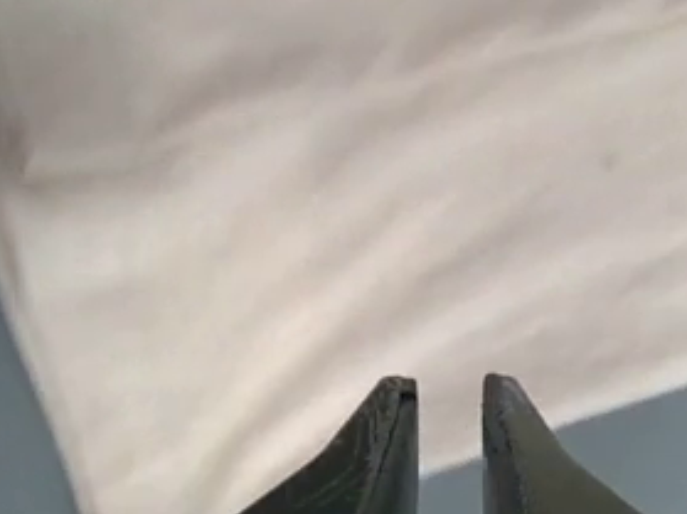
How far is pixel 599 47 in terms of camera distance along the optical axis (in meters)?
0.234

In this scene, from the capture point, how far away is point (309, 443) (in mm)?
260

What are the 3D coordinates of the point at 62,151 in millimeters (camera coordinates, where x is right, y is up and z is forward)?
(-58, 22, 208)

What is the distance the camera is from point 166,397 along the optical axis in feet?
0.783

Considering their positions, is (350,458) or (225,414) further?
(225,414)

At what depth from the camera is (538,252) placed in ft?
0.837

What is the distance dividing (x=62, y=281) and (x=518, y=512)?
0.153 metres

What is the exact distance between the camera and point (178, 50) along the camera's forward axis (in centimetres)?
20.5

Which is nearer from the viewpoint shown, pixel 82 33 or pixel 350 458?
pixel 350 458

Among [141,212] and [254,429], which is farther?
[254,429]

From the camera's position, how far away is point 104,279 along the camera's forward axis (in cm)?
22.3

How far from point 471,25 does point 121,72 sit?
79 mm

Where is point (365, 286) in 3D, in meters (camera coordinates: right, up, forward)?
(0.006, -0.007, 0.244)

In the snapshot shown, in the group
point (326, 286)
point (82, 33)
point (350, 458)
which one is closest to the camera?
point (350, 458)

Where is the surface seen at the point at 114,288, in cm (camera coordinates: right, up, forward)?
(-5.1, -0.7, 22.4)

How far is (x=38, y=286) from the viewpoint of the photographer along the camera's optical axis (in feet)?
0.718

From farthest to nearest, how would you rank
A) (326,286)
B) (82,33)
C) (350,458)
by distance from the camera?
(326,286) > (82,33) > (350,458)

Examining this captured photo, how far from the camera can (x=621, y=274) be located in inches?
10.51

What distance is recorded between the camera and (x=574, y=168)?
24.7 cm

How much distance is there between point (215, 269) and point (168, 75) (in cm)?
4.8

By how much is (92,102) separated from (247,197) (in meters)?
0.040

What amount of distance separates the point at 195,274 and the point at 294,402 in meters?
0.047

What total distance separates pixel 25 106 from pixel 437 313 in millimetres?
112
